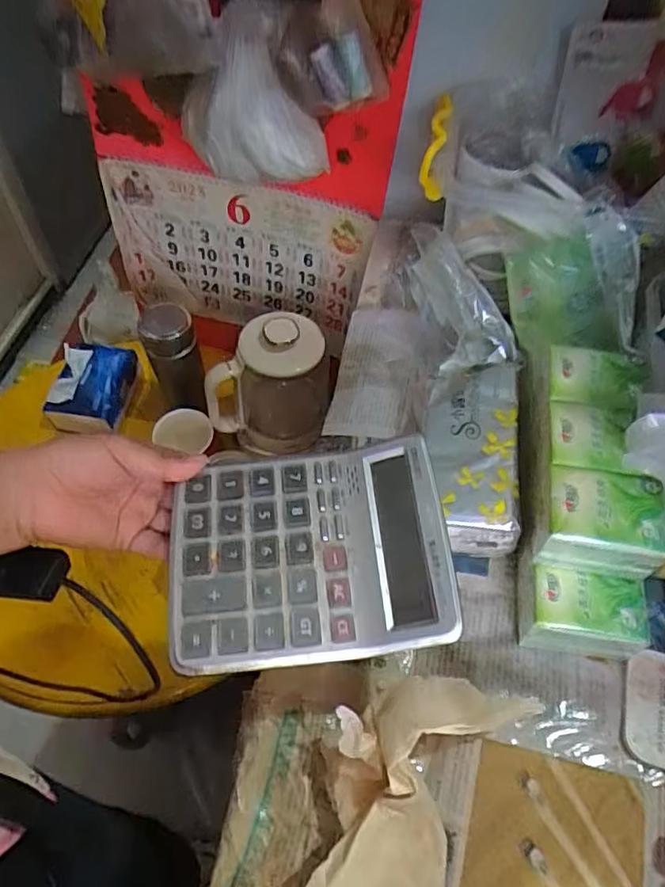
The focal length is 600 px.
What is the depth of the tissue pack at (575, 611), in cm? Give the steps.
Opposite edges: (516, 605), (646, 605)
Actual size ~ 9.1 cm
Apparent size = 646 - 516 = 130 px
Distance = focal length * actual size / apparent size = 600 * 9.1 / 130 = 42.0 cm
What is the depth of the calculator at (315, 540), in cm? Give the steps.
Opposite edges: (168, 578), (448, 538)
Actual size ~ 17.2 cm
Apparent size = sqrt((448 - 168)**2 + (578 - 538)**2) = 283 px
Distance = focal length * actual size / apparent size = 600 * 17.2 / 283 = 36.5 cm
